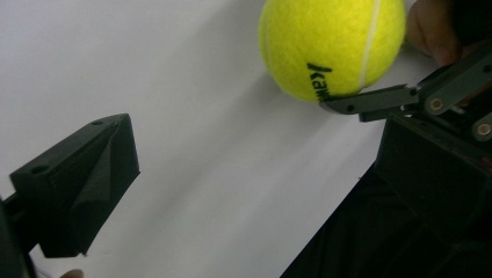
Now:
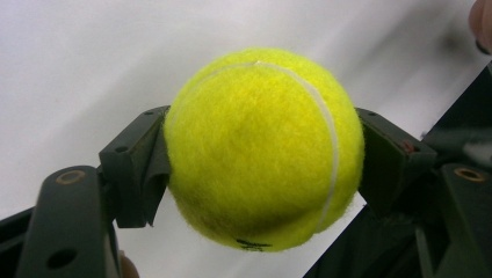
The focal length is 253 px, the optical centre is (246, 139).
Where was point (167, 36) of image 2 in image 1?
[171, 23]
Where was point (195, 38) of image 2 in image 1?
[194, 25]
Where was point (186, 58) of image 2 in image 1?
[187, 41]
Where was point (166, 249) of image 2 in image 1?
[171, 213]
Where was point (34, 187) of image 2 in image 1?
hidden
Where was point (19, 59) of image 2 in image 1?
[51, 44]
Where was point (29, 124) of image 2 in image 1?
[57, 97]
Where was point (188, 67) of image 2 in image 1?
[189, 49]
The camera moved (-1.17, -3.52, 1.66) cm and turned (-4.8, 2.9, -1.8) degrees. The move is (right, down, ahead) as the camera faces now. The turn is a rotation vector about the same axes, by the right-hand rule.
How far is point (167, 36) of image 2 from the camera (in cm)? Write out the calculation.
Same point in image 1: (171, 23)
Lens distortion: small
With the camera's turn undone = (171, 23) rotated by (4.8, -2.9, 1.8) degrees = (157, -9)
Disparity in y = -9 - 36 = -45 px
Pixels from centre = -9 - 139 = -148 px
Depth = (focal length × move down - pixels from centre × move ahead) / disparity = (253 × (-3.52) - (-148) × 1.66) / (-45) = (-890.56 - (-245.68)) / (-45) = -644.88 / (-45) = 14.3 cm
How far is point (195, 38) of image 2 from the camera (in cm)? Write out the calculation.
Same point in image 1: (194, 25)
Lens distortion: small
With the camera's turn undone = (194, 25) rotated by (4.8, -2.9, 1.8) degrees = (182, -5)
Disparity in y = -5 - 38 = -43 px
Pixels from centre = -5 - 139 = -144 px
Depth = (focal length × move down - pixels from centre × move ahead) / disparity = (253 × (-3.52) - (-144) × 1.66) / (-43) = (-890.56 - (-239.04)) / (-43) = -651.52 / (-43) = 15.2 cm
